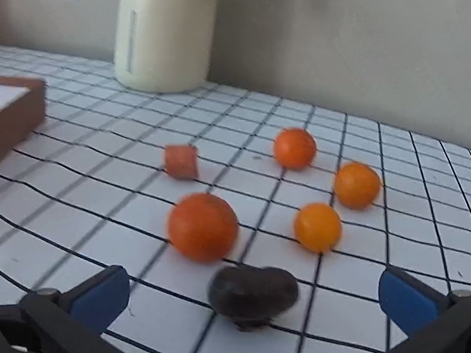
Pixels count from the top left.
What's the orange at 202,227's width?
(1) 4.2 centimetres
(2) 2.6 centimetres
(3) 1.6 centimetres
1
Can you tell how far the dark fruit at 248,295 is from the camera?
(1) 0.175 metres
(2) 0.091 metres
1
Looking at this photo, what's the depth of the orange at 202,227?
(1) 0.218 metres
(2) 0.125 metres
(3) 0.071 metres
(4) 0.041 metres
1
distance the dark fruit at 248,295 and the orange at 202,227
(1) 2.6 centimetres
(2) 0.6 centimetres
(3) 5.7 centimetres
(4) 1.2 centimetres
3
